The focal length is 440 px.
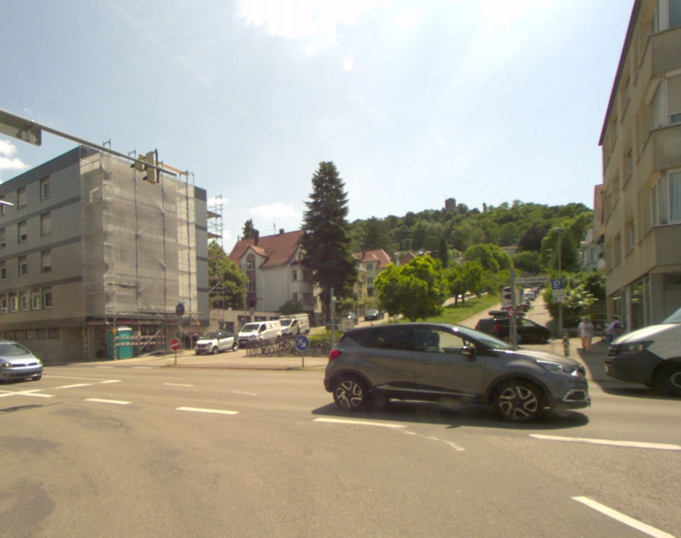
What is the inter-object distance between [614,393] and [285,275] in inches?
1965

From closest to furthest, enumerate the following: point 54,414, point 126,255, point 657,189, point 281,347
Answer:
point 54,414
point 657,189
point 281,347
point 126,255

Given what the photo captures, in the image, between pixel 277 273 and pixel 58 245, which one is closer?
pixel 58 245

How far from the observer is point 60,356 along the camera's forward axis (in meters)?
28.7

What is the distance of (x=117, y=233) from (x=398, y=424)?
26039mm

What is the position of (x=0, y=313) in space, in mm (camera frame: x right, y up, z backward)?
(-28528, -3336, -32108)

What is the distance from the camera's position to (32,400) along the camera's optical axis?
1014cm

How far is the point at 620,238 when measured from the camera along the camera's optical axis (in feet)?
86.4

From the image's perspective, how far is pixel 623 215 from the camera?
2415 cm

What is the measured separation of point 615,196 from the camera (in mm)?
26858

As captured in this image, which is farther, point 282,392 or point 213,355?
point 213,355

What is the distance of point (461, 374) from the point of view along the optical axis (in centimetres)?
724

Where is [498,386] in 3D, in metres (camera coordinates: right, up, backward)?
(2.23, -1.76, -7.04)

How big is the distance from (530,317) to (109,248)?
42.3m

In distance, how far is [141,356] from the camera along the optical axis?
28.2 meters

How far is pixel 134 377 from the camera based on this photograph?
15987 millimetres

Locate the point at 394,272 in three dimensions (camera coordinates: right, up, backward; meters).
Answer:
(4.02, -0.40, -39.91)

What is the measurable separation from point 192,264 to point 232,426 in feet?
93.7

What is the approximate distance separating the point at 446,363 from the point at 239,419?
3.68 m

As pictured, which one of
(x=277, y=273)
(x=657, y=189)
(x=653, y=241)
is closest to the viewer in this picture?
(x=653, y=241)

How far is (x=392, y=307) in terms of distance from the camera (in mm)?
38771

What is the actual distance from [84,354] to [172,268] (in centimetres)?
948

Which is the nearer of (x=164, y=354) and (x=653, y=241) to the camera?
(x=653, y=241)
